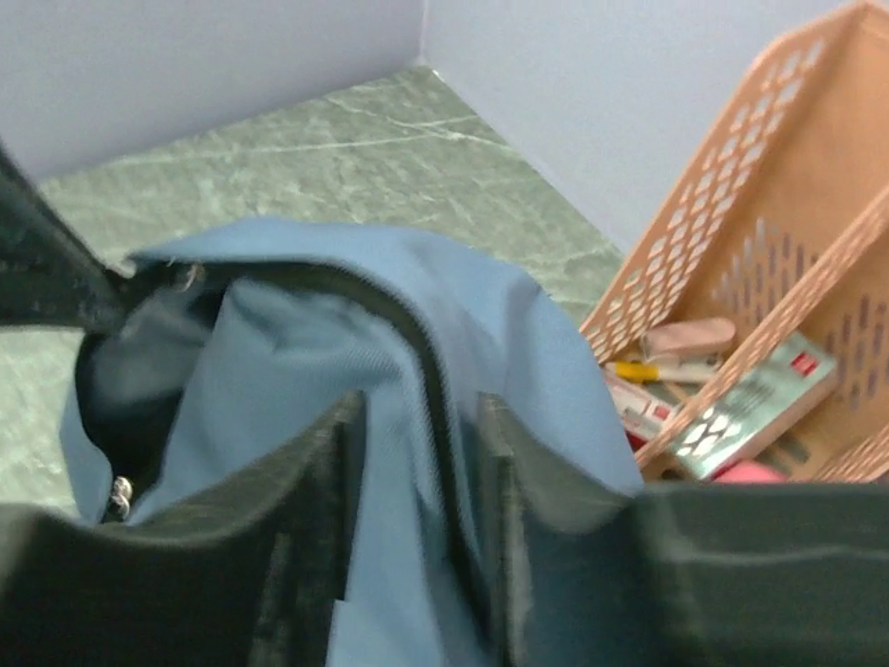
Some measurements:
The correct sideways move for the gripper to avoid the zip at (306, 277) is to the right.
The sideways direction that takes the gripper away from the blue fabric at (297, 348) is right.
